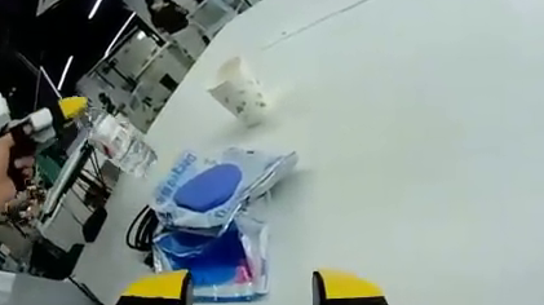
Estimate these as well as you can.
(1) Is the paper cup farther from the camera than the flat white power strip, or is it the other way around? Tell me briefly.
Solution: The flat white power strip, by depth.
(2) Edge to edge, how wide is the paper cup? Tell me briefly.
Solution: Around 5.3 cm, I'd say.
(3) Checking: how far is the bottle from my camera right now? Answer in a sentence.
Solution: It's 37.6 cm away.
